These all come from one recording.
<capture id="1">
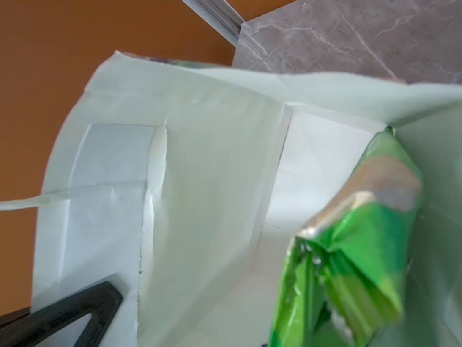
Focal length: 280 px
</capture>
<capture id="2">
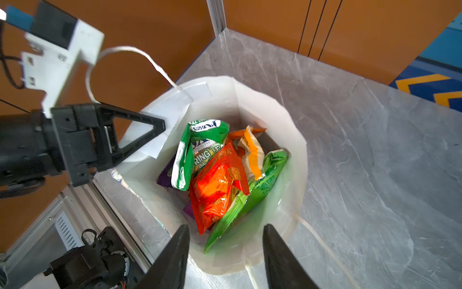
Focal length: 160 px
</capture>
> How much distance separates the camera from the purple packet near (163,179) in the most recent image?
About 28.9 cm
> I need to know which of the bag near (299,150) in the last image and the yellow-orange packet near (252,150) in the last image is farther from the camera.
The yellow-orange packet
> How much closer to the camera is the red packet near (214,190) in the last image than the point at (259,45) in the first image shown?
39.4 cm
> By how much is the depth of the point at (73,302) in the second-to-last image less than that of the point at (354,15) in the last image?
24.9 cm
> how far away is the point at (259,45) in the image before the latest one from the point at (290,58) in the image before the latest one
About 10.7 cm
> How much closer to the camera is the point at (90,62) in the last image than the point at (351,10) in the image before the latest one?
29.0 cm
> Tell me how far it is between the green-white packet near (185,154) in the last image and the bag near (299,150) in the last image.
About 13.5 cm
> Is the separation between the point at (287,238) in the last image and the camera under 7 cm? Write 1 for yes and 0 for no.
0
